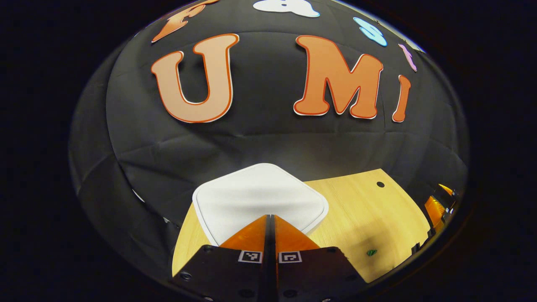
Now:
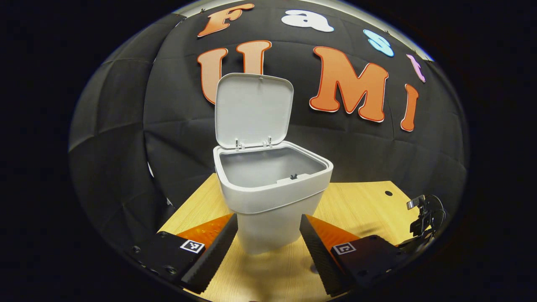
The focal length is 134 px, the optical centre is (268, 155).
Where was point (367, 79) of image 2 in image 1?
[360, 73]
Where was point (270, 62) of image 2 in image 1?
[239, 61]
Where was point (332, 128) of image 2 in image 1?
[320, 132]
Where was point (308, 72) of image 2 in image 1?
[291, 69]
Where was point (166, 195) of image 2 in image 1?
[162, 214]
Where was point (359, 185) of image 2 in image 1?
[349, 178]
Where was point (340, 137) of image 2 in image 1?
[329, 139]
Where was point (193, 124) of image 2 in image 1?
[165, 146]
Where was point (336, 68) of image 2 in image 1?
[325, 62]
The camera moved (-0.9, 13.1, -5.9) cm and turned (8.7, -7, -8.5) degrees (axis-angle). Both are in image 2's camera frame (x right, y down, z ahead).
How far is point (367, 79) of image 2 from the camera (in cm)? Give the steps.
Match in image 1: (360, 73)
Lens distortion: too large to triangulate
Depth ≈ 34.9 cm
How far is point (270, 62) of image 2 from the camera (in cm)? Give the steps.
Match in image 1: (239, 61)
Lens distortion: too large to triangulate
Depth ≈ 38.3 cm
